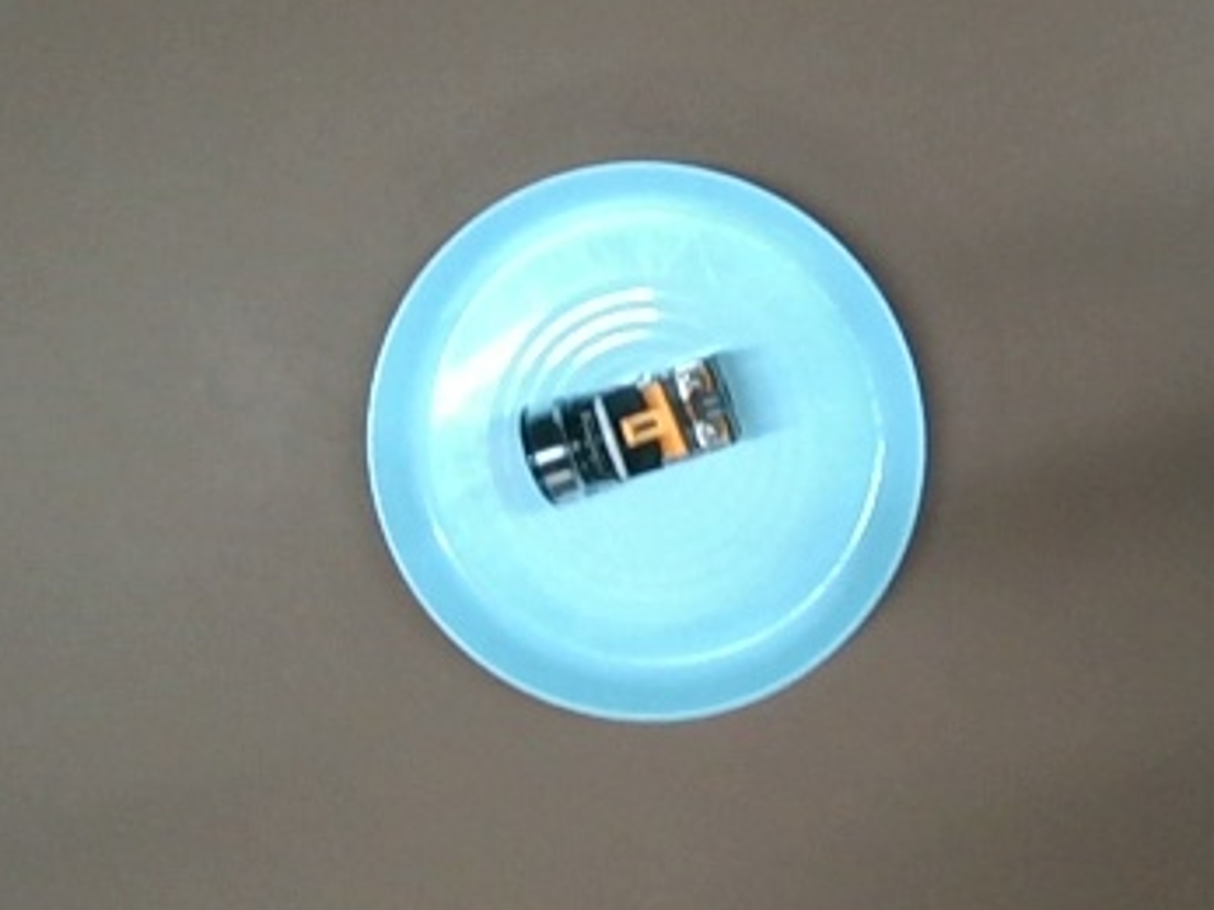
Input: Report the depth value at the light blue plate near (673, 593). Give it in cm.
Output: 46.9
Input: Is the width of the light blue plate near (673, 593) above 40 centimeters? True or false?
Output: False.
